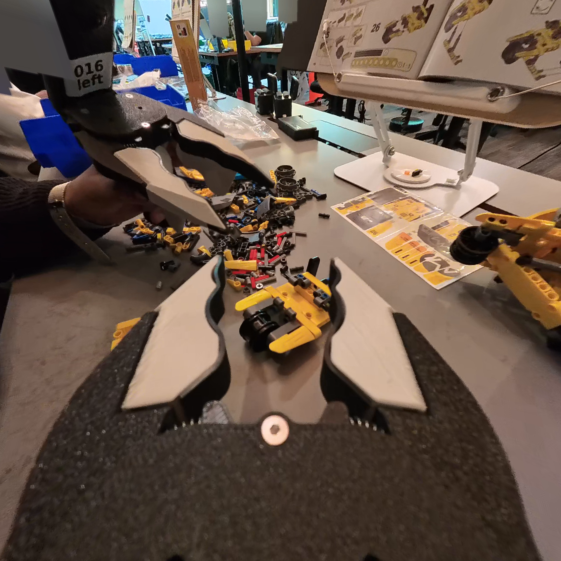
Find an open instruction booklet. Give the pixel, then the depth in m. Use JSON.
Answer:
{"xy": [425, 39], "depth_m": 0.250}

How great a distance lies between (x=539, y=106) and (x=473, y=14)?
0.330ft

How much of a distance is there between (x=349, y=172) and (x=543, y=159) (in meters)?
2.868

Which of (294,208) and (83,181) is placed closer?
(83,181)

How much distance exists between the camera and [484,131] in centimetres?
150.7

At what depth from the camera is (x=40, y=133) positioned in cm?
41.1

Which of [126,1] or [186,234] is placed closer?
[186,234]

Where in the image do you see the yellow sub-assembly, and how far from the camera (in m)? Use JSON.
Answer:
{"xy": [286, 309], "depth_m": 0.202}

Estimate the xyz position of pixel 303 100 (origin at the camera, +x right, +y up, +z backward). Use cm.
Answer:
(31.6, 251.9, -328.6)

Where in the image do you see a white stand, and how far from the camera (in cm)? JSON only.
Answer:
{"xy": [419, 179], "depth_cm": 38.5}

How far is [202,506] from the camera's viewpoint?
0.136ft

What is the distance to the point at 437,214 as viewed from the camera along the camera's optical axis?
32.9 centimetres

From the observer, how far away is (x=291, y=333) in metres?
0.191

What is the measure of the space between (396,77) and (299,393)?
35.9cm

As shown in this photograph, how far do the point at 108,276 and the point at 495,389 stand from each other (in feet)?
1.269

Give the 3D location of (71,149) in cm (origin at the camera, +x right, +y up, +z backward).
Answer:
(-39.6, 24.8, -44.6)

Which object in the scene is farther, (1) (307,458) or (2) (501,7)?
(2) (501,7)

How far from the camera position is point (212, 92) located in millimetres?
1182

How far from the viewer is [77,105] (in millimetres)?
187

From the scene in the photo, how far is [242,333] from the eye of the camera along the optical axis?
0.648 ft
